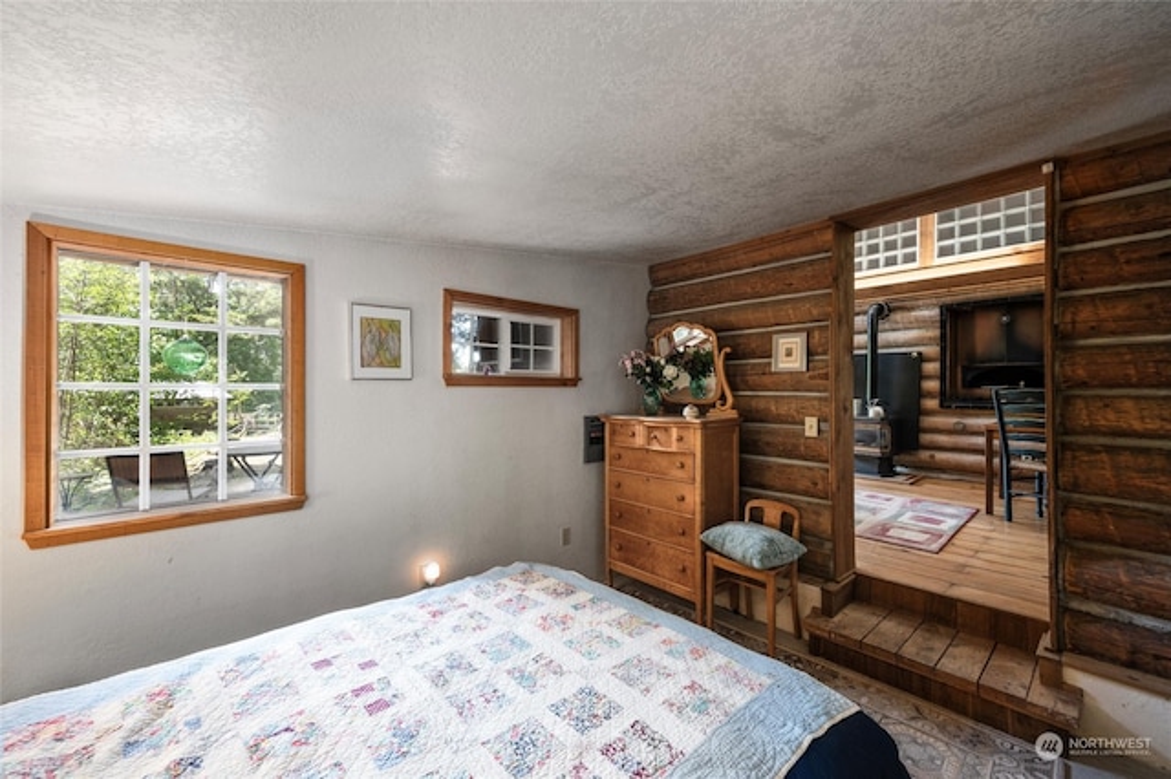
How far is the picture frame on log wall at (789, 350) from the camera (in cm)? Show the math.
Edge pixels: (789, 332), (789, 372)
True size ≈ 24.6 cm
Size in pixels = 372 - 332 = 40 px
Focal length ≈ 490 px
Depth = focal length · true size / size in pixels = 490 · 24.6 / 40 = 301.4 cm
